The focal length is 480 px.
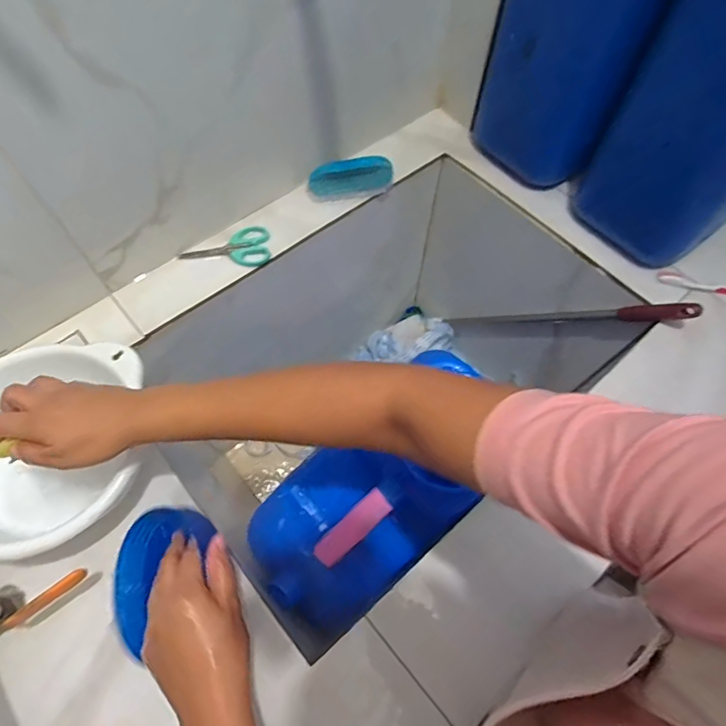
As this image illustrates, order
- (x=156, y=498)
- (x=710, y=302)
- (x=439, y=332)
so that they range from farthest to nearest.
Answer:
(x=439, y=332) → (x=710, y=302) → (x=156, y=498)

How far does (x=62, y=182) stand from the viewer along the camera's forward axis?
487 millimetres

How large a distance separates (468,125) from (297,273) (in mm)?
407

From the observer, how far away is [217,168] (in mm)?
608

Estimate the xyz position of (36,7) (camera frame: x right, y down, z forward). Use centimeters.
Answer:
(-25.8, -28.1, 38.0)

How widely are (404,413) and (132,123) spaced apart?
41.5 cm

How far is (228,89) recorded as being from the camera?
21.96 inches

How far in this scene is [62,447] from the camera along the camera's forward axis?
384 mm

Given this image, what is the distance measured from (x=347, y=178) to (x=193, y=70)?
9.33 inches

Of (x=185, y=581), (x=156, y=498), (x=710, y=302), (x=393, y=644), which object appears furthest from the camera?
(x=710, y=302)

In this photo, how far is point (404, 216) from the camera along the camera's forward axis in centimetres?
87.8

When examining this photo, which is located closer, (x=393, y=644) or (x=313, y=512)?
(x=393, y=644)

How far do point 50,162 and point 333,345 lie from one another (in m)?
0.645

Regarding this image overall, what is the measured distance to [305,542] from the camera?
0.500 meters

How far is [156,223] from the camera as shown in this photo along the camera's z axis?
59.7 centimetres

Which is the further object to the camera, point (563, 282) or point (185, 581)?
point (563, 282)

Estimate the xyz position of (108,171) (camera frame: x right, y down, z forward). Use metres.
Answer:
(-0.269, -0.202, 0.508)

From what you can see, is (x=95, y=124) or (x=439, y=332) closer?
(x=95, y=124)

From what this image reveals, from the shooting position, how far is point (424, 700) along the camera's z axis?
43.8 centimetres

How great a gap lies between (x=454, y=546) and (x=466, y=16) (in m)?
0.664

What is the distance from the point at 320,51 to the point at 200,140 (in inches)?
7.00

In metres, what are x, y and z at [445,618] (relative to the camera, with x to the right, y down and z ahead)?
(0.080, 0.247, 0.466)

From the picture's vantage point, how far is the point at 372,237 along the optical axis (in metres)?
0.921
